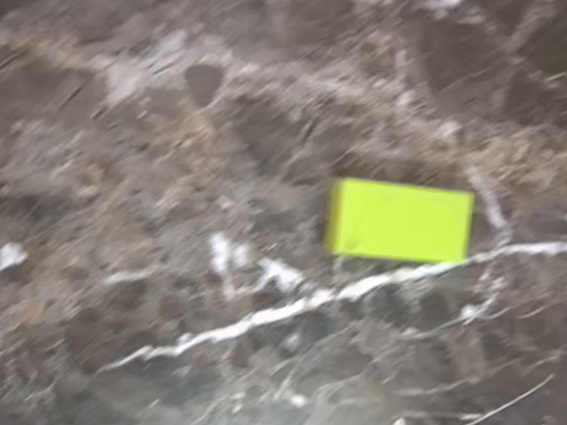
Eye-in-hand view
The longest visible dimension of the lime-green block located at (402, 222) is 0.064 meters.
